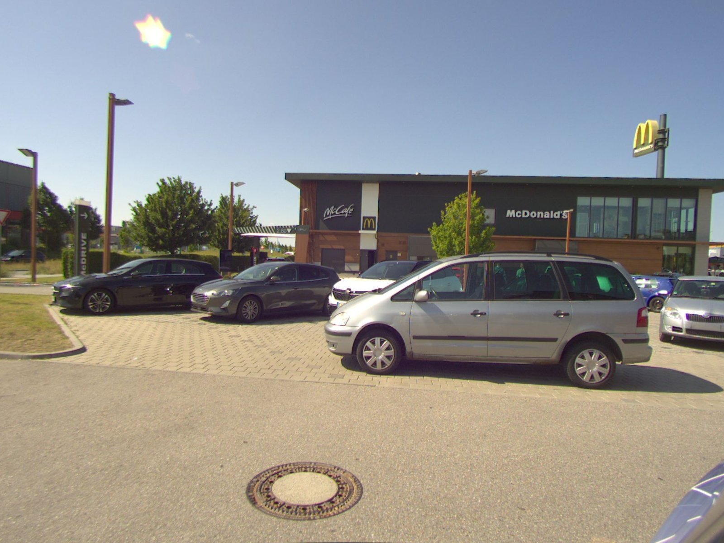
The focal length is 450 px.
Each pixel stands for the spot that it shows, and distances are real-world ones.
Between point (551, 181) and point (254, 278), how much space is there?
36.2m

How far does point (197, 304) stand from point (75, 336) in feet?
10.2

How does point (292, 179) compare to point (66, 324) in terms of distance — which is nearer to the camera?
point (66, 324)

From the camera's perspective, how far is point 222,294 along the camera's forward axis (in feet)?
33.9

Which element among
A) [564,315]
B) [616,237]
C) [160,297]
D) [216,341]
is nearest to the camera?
[564,315]

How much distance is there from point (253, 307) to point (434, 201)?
34.9 meters

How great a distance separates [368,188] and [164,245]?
2103cm

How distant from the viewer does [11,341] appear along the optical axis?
7044 millimetres

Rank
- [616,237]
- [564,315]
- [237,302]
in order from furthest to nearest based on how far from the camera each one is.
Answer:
[616,237] → [237,302] → [564,315]

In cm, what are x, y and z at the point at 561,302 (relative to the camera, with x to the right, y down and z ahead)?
(266, 40, 611)

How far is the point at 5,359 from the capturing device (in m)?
6.14

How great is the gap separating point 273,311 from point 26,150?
54.8 feet

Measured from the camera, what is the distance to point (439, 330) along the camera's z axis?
619 cm

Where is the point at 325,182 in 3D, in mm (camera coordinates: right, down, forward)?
(-3656, -8452, 44285)

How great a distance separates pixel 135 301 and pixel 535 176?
37.3 metres

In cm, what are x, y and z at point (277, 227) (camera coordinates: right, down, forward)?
(-457, -228, 2405)

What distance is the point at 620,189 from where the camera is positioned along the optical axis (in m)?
41.8

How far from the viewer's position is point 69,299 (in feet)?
34.6

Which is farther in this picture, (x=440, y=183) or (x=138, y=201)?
(x=440, y=183)

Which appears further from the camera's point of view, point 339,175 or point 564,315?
point 339,175

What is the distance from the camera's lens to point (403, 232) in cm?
4376

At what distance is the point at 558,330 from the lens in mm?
6081

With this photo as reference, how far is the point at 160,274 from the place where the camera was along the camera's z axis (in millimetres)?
11947
